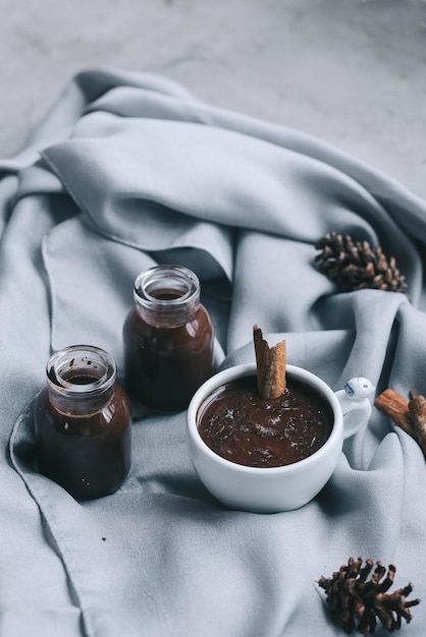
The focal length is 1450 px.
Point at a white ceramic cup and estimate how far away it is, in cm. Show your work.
Position in the image: (281, 477)
Endpoints: (202, 481), (369, 408)
Size in pixels = √((369 − 202)² + (481 − 408)²) = 182 px
Physical size ≈ 10.9 cm
Depth = focal length × physical size / size in pixels = 1450 × 10.9 / 182 = 86.8 cm
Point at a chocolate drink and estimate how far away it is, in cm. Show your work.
Position in the image: (264, 423)
Endpoints: (199, 421), (331, 423)
Size in pixels = √((331 − 199)² + (423 − 421)²) = 132 px
Physical size ≈ 8.1 cm
Depth = focal length × physical size / size in pixels = 1450 × 8.1 / 132 = 89.0 cm
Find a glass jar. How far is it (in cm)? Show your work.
Position in the image: (84, 422)
Endpoints: (77, 345), (88, 498)
Size in pixels = √((88 − 77)² + (498 − 345)²) = 153 px
Physical size ≈ 9.5 cm
Depth = focal length × physical size / size in pixels = 1450 × 9.5 / 153 = 90.0 cm
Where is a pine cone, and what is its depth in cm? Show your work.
Position in the image: (366, 597)
Endpoints: (317, 580), (412, 616)
Size in pixels = √((412 − 317)² + (616 − 580)²) = 102 px
Physical size ≈ 5.8 cm
Depth = focal length × physical size / size in pixels = 1450 × 5.8 / 102 = 82.5 cm
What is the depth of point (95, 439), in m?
0.890
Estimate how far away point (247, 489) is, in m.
0.861
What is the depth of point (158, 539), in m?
0.876
